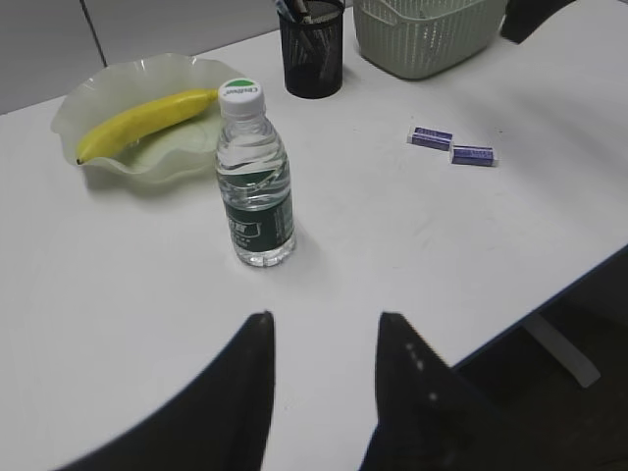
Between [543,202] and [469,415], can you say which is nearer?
[469,415]

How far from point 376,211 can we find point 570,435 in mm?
822

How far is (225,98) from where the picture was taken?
329mm

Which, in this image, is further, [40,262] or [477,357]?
[40,262]

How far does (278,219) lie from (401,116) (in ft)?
0.882

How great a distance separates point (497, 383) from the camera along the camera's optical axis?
1.071m

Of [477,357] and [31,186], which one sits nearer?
[477,357]

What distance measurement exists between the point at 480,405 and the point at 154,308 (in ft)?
1.231

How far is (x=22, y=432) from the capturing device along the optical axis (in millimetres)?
345

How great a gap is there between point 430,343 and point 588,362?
88.9cm

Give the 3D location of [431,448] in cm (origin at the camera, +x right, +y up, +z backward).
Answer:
(1.7, -3.3, -6.9)

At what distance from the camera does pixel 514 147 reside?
0.544m

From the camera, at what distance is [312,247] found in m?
0.453

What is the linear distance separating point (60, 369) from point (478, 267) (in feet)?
1.168

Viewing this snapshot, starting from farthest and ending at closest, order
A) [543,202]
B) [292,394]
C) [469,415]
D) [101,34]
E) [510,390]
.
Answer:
[510,390]
[101,34]
[543,202]
[292,394]
[469,415]

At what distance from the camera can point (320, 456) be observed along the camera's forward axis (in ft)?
1.082

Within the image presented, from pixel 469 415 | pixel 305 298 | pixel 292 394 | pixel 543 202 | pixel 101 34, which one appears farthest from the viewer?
pixel 101 34

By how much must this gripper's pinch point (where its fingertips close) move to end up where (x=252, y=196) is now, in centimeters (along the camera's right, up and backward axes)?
(-5.0, 4.7, -25.1)

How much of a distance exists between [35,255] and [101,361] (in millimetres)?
143

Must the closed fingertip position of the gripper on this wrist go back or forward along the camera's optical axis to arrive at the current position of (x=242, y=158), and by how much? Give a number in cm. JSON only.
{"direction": "forward", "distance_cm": 23.2}

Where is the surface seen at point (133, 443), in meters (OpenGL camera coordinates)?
(-0.025, -0.031, -0.066)

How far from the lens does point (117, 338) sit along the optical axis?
395 mm

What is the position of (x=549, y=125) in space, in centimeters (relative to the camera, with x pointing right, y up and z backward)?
(27.5, 10.7, -57.0)

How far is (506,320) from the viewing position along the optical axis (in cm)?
39.7

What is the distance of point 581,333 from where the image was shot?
1.142 metres

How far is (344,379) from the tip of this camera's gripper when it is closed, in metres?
0.262

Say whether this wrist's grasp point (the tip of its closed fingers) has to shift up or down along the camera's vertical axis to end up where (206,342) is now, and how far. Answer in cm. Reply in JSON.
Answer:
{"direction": "down", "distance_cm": 7.0}
